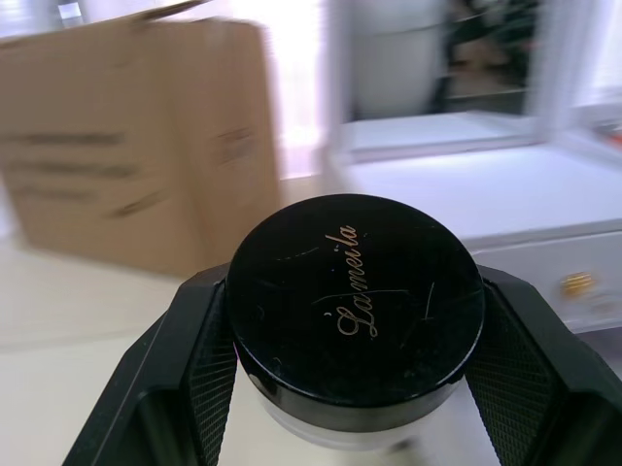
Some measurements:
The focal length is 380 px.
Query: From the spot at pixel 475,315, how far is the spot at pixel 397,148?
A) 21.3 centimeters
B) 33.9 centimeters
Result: A) 21.3 centimeters
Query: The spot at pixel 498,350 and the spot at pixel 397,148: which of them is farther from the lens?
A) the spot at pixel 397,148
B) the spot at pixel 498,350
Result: A) the spot at pixel 397,148
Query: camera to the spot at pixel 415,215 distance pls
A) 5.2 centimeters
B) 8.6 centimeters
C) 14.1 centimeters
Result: B) 8.6 centimeters
